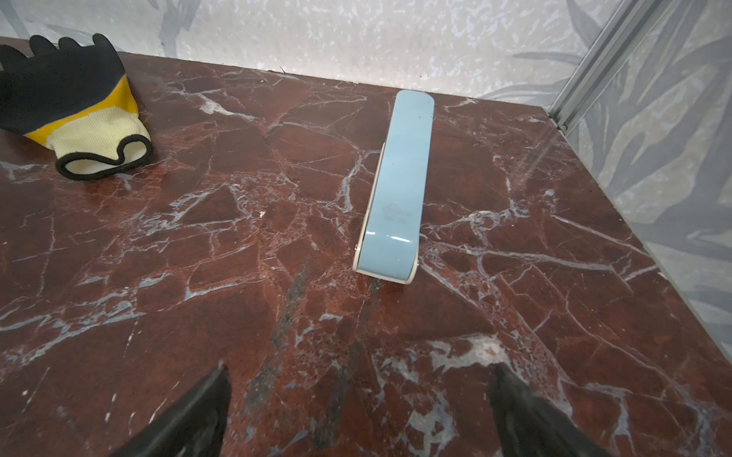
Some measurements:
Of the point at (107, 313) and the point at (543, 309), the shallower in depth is the point at (107, 313).
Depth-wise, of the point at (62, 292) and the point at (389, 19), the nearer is the point at (62, 292).
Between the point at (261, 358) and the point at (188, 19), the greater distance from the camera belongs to the point at (188, 19).
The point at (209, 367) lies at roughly 145 mm from the camera.
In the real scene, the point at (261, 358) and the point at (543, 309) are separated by 196 mm, point to point.
